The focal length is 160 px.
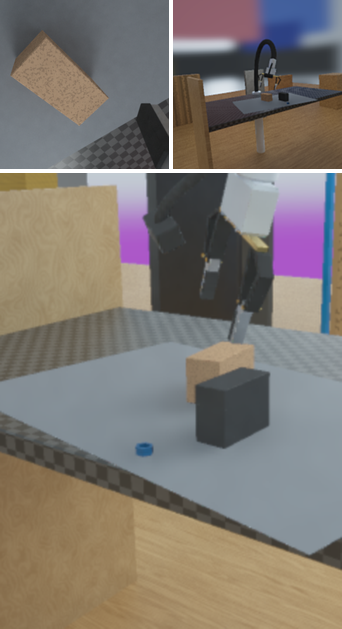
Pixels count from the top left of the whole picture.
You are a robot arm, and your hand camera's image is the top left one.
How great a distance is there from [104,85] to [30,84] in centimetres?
11.8

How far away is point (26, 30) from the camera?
0.563 feet

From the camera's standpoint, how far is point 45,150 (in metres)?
0.247

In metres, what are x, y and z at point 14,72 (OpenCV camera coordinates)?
(-0.059, -0.010, 0.132)

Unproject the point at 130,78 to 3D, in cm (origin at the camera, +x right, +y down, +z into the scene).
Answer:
(6.7, -0.9, 23.9)

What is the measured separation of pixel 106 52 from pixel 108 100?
73 millimetres

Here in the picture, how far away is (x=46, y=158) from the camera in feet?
0.837

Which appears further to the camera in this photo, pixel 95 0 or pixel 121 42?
pixel 121 42

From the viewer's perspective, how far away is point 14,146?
8.99 inches

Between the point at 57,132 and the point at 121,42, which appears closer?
the point at 121,42

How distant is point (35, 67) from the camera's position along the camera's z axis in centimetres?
13.6

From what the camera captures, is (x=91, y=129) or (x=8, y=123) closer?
(x=8, y=123)

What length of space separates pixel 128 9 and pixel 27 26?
0.121 m

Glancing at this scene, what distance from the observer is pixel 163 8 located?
0.210m

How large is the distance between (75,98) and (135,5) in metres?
0.135

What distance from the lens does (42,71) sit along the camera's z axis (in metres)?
0.139

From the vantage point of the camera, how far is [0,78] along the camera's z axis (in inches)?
7.23
